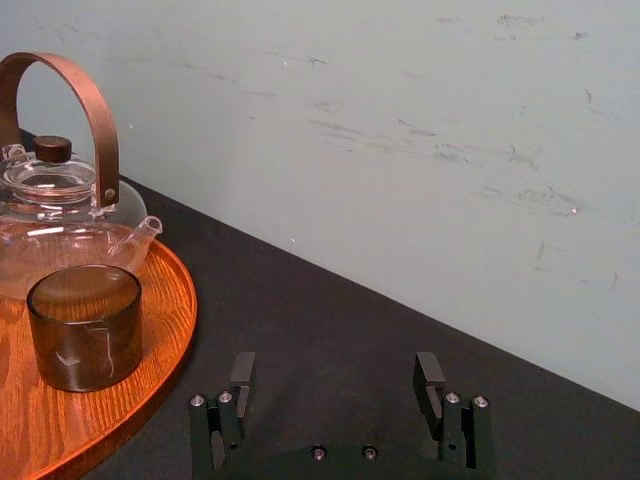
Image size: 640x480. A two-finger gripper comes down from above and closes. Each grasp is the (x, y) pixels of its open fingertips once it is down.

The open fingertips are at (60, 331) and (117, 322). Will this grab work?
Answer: No

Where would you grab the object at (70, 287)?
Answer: [[9, 331], [156, 311]]

